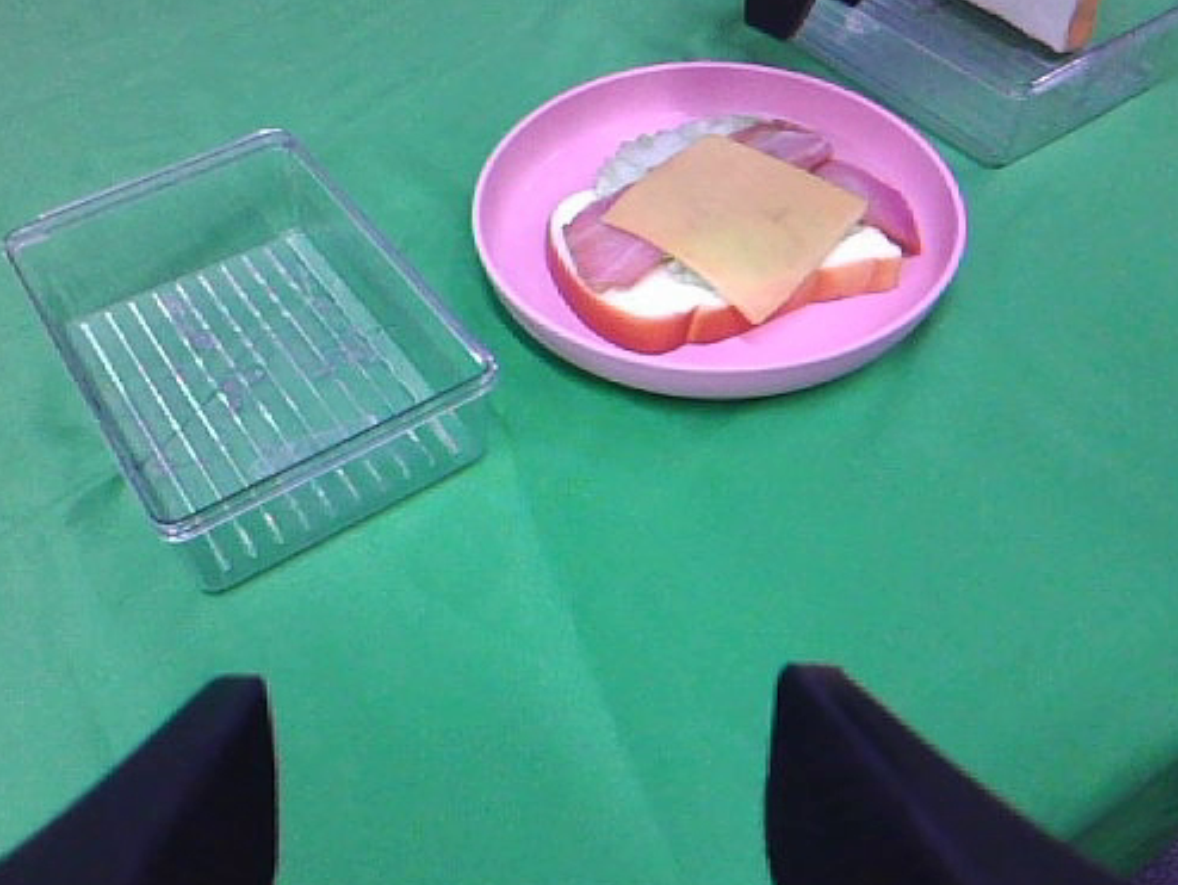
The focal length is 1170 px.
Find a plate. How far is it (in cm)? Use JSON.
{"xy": [554, 151], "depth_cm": 56.5}
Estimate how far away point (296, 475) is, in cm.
40.5
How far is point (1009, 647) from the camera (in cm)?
40.2
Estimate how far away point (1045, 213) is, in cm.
54.5
